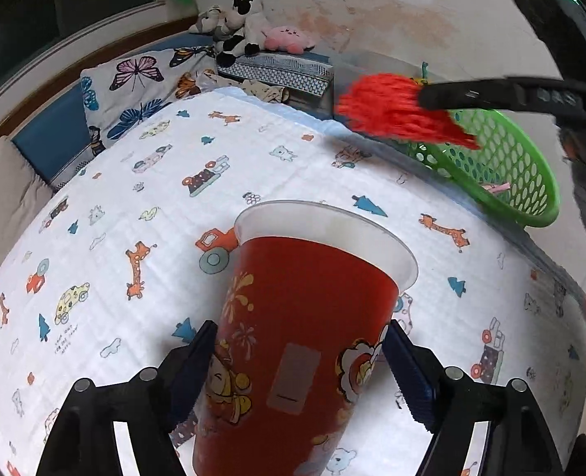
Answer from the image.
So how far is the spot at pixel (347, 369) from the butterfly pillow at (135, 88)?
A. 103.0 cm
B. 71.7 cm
A.
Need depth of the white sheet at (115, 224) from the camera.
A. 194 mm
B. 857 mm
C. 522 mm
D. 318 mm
A.
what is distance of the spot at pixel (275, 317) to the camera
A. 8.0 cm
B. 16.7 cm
A.
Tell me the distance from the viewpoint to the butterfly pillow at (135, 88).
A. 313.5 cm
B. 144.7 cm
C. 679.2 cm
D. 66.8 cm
D.
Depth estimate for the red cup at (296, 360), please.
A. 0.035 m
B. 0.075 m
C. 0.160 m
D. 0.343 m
B.
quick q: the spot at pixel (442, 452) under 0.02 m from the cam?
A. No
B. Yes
A.
